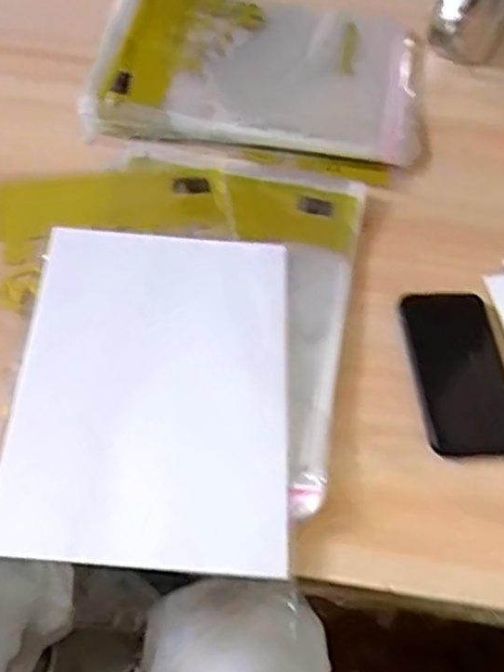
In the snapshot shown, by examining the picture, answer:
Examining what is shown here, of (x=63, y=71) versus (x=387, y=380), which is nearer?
(x=387, y=380)

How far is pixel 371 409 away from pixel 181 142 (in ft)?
1.086

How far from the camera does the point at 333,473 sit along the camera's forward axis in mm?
525

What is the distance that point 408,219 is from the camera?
67.2cm

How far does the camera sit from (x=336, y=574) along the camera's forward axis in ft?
1.614

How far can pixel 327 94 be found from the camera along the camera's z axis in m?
0.744

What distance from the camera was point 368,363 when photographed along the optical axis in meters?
0.588

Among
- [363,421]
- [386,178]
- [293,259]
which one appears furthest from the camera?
[386,178]

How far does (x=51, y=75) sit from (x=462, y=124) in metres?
0.450

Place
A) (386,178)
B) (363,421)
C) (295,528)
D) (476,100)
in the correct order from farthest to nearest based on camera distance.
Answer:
1. (476,100)
2. (386,178)
3. (363,421)
4. (295,528)

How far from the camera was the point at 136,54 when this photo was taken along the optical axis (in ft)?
2.474

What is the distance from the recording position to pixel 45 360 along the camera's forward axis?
1.796 ft

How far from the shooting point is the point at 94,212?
0.640 m

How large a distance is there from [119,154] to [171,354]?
0.249m

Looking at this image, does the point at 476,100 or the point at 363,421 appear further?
the point at 476,100

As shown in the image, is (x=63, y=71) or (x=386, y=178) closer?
(x=386, y=178)

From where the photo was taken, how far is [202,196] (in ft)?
2.160

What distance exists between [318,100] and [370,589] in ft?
1.600

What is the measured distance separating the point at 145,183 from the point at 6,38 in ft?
0.964

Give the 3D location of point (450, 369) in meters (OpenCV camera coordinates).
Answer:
(0.212, 0.036, 0.768)

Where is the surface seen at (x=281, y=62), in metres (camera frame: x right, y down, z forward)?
(0.031, -0.292, 0.751)

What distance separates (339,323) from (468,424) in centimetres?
25.5

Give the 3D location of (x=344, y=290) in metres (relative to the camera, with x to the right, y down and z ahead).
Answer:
(0.080, -0.040, 0.617)
